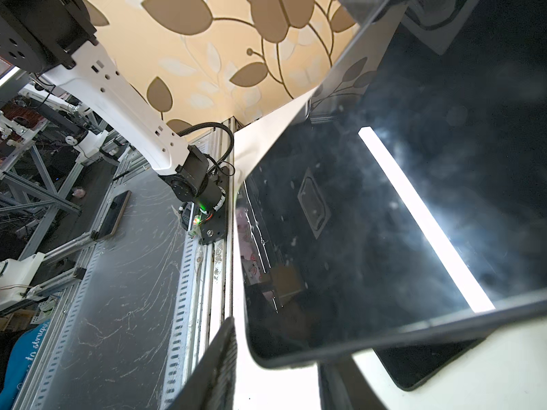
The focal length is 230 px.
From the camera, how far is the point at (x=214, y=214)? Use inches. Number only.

20.3

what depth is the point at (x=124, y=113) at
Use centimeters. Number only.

32.2

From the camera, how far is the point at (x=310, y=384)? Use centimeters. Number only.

29.4

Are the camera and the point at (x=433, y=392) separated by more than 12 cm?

Yes.

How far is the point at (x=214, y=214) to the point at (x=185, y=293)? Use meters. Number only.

0.162

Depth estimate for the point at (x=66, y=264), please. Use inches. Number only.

28.3

